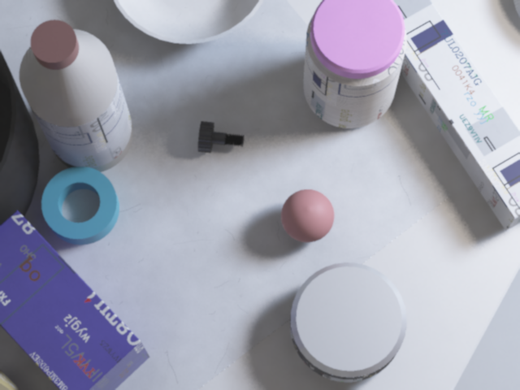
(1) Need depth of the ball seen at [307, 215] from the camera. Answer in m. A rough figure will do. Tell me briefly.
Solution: The camera is 0.99 meters from the ball seen at [307, 215].
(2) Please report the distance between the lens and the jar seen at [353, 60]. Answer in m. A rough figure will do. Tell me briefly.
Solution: Looks like 0.94 meters.
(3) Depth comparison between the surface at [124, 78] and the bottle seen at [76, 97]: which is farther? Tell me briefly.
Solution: the surface at [124, 78]
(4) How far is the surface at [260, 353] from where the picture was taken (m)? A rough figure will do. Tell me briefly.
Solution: Its depth is about 1.01 meters.
